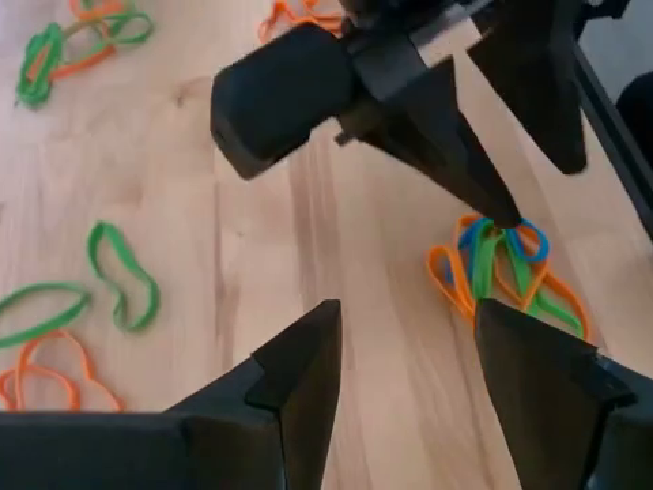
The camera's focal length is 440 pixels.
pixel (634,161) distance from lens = 9.3 in
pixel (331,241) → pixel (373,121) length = 4.2 in
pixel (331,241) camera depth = 9.7 in
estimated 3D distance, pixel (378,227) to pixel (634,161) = 6.0 in
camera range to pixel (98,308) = 9.9 in
